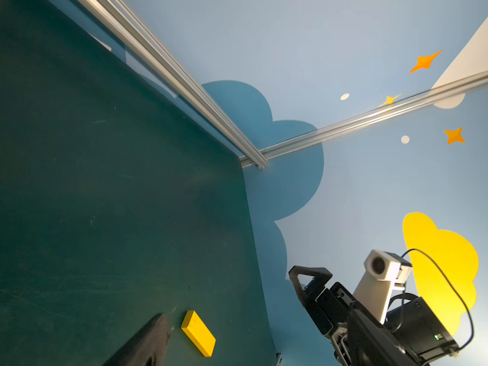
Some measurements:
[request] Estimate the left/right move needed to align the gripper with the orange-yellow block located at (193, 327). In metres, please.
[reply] left 0.110 m
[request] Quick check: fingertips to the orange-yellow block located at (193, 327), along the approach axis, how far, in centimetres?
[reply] 15.2 cm
